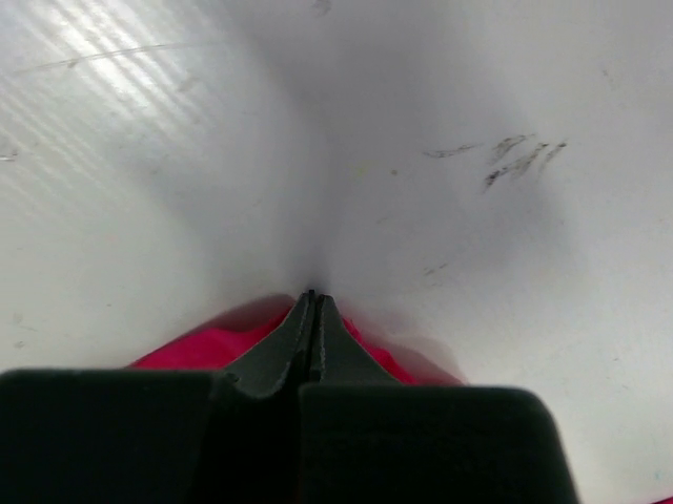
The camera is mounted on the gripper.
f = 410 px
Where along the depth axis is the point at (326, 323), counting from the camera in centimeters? 11.1 centimeters
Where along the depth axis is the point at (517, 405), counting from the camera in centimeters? 3.2 centimeters
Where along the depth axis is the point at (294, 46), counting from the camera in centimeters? 10.0 centimeters
